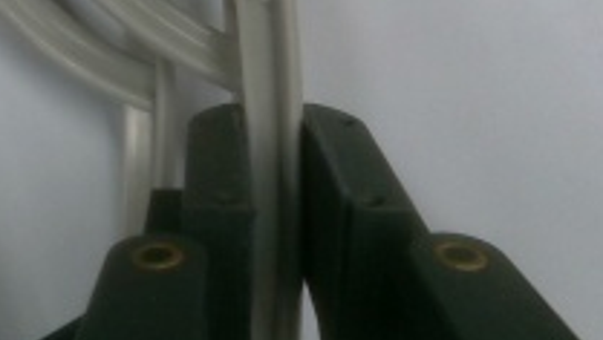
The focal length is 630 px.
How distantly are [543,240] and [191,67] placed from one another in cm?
9.5

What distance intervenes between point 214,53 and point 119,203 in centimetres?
4.4

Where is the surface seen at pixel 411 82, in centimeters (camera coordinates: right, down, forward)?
(2.4, -2.0, 14.6)

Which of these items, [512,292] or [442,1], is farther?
[442,1]

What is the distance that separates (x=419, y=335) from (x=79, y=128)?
0.081 meters

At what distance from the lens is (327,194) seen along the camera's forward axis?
81 mm

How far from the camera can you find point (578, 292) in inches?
5.87

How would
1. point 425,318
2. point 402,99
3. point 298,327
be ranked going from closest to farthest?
point 425,318
point 298,327
point 402,99

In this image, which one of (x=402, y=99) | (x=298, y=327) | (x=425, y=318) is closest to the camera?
(x=425, y=318)

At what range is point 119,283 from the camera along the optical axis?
2.47 inches

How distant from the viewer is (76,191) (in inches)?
4.71

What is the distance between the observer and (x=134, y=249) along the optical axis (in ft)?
0.224

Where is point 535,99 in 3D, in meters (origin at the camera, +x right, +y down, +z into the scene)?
(0.054, -0.017, 0.155)

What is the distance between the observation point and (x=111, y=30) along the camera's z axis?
104 mm

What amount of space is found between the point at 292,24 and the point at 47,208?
0.205 feet

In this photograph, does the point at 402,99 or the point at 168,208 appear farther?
the point at 402,99

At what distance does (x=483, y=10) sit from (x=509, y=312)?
0.352 ft

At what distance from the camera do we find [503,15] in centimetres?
15.7

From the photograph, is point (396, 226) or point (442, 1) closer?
point (396, 226)

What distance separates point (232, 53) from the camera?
0.091 metres

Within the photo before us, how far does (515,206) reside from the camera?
0.487 feet

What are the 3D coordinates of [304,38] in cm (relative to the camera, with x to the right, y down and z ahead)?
(0.0, -2.9, 14.0)
